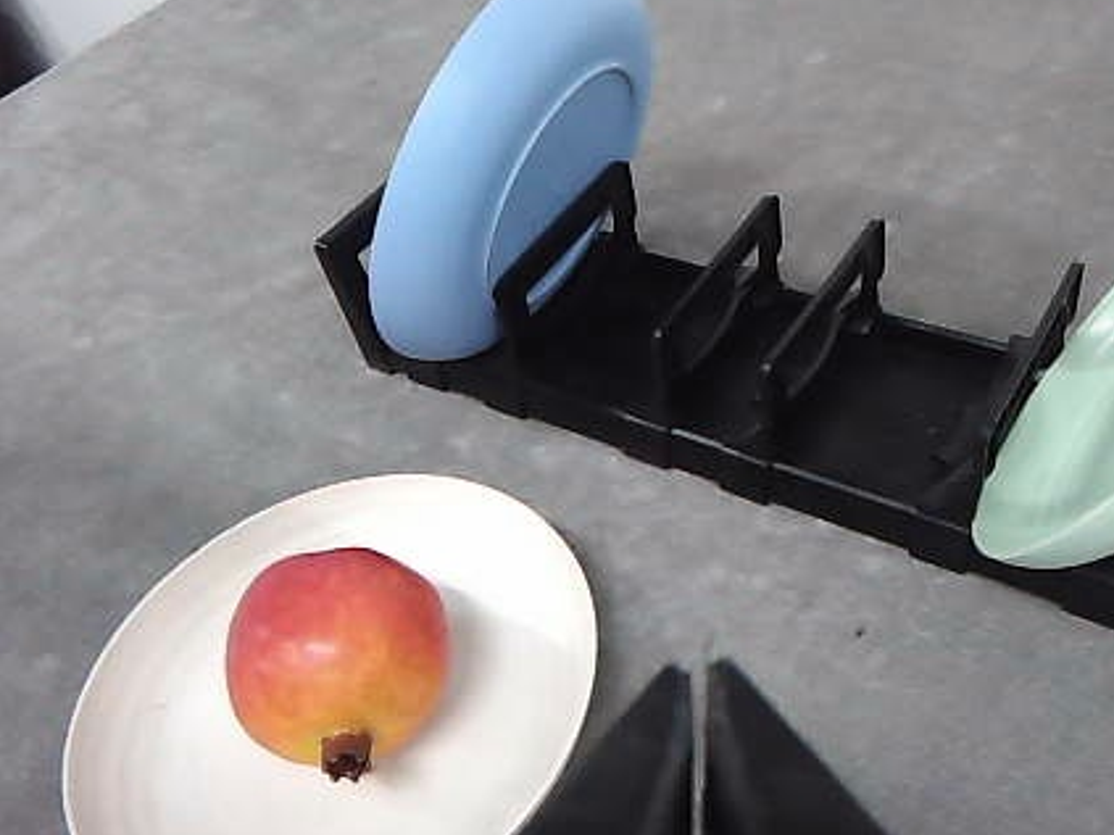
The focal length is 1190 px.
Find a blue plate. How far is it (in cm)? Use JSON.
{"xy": [506, 146], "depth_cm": 46.6}
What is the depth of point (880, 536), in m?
0.49
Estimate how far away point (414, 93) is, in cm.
80.3
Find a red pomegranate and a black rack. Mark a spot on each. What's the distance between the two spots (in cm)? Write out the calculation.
Red pomegranate: at (335, 654), depth ~ 40.8 cm
Black rack: at (775, 396), depth ~ 48.0 cm
Gap in the image plane ~ 17.9 cm
Depth gap = 48.0 - 40.8 = 7.2 cm
Distance = sqrt(gap in the image plane**2 + depth gap**2) = sqrt(17.9**2 + 7.2**2) = 19.3 cm
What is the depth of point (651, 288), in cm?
61.4
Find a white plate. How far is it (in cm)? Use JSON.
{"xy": [185, 820], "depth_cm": 43.4}
